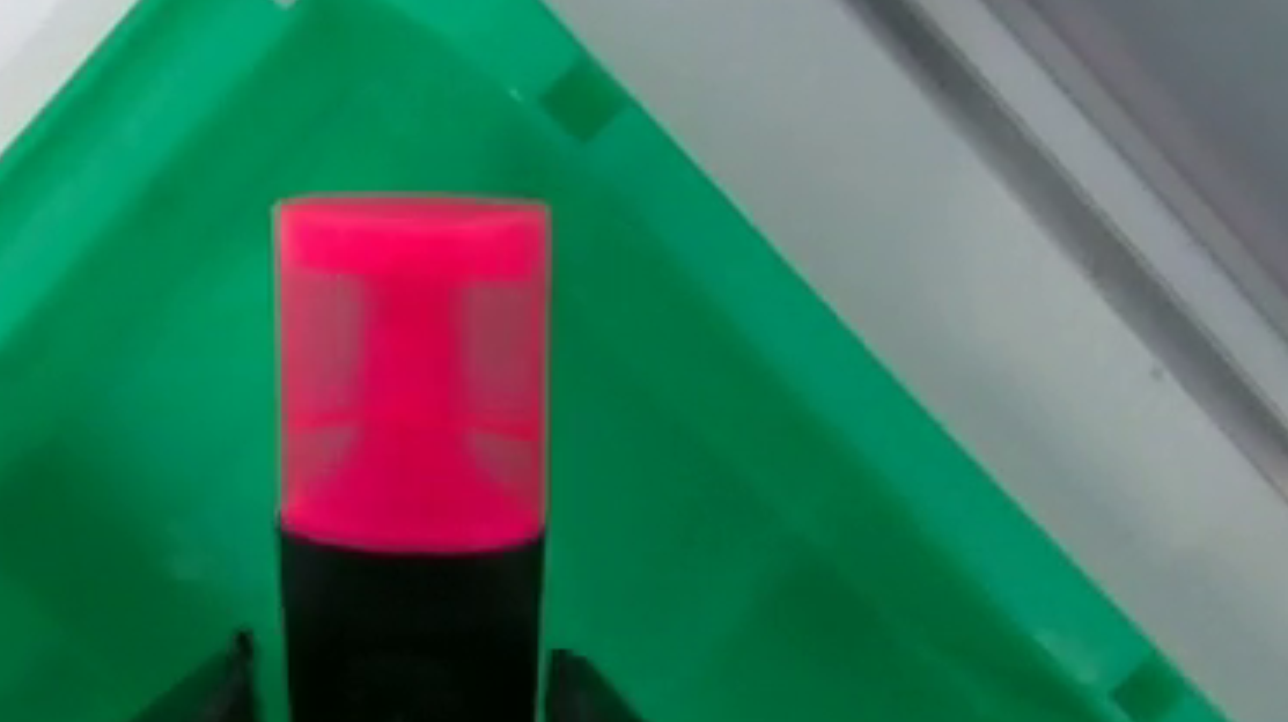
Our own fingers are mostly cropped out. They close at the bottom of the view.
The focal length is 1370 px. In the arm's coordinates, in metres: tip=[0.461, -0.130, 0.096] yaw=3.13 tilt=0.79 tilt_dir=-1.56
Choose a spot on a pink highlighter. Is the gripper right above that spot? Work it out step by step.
Pink highlighter: at (414, 699)
Where the gripper would land: (397, 689)
Error right in the image ≈ 0.003 m
Error up in the image ≈ 0.002 m
Image right, in the arm's axes = (cos(yaw), sin(yaw)) = (cos(3.13), sin(3.13)) = (-1.000, 0.012)
Image up, in the arm's axes = (-sin(yaw), cos(yaw)) = (-0.012, -1.000)
Move = error right · image right + error up · image up = 0.003 · (-1.000, 0.012) + 0.002 · (-0.012, -1.000) = (-0.003, -0.002) m
Target = tip + move = (0.461, -0.130) + (-0.003, -0.002) = (0.458, -0.132) m
Length of the move = √((-0.003)² + (-0.002)²) = 0.004 m
Lined up (within 0.02 m)? 0.004 < 0.02, so yes
